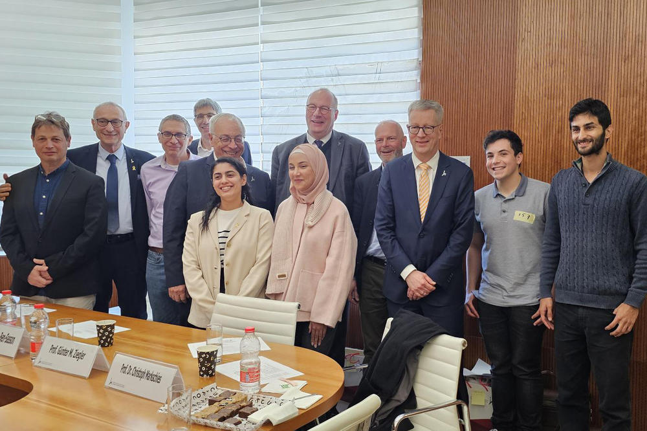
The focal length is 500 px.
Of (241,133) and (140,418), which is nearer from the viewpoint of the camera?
(140,418)

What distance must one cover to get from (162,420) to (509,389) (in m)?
2.30

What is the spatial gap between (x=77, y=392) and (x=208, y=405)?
1.79 ft

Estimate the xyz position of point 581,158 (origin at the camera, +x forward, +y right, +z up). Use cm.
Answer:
(285, 146, 32)

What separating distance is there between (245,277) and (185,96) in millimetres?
2820

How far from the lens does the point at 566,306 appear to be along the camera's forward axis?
2811mm

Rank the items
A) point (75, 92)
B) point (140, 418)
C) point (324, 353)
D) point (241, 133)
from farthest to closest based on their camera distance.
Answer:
point (75, 92)
point (241, 133)
point (324, 353)
point (140, 418)

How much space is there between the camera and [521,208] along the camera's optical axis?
312cm

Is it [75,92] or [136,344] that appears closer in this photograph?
[136,344]

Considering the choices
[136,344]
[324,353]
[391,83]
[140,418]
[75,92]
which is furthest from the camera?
[75,92]

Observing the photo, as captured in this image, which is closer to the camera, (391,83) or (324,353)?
(324,353)

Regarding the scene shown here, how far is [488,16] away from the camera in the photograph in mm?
3695

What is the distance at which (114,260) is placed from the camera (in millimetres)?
3777

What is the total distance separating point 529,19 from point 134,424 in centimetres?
353

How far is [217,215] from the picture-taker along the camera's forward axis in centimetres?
309

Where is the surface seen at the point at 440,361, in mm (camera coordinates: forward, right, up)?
(2170, 507, -630)

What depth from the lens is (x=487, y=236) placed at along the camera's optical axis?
322 cm

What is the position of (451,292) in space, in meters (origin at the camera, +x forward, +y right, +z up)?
(3.02, 0.77, -0.46)

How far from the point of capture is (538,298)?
3.02 m

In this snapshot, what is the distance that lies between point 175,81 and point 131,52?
1.91 ft

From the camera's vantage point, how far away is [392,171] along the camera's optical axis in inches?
127

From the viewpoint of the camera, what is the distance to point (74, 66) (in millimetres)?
5059

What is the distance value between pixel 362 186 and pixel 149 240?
1659 millimetres
